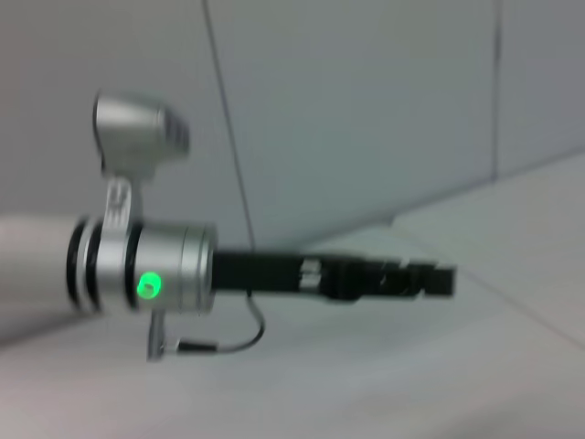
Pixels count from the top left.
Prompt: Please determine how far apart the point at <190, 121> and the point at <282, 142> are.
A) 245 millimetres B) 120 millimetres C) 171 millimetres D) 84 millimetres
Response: B

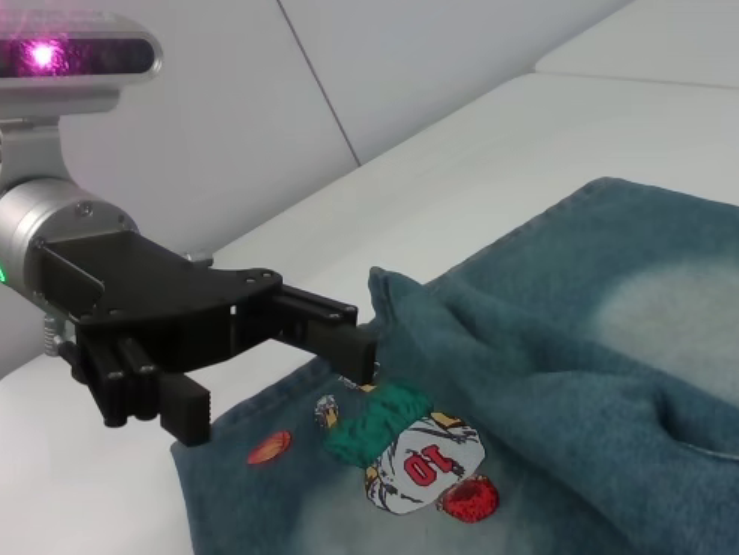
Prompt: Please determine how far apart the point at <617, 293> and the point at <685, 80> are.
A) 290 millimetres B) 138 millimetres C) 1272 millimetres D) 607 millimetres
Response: A

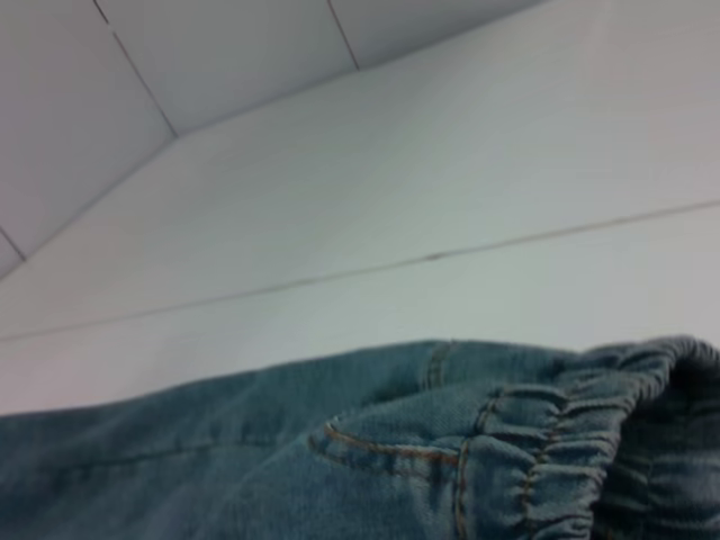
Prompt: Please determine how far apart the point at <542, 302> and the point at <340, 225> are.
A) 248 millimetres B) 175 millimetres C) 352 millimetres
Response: A

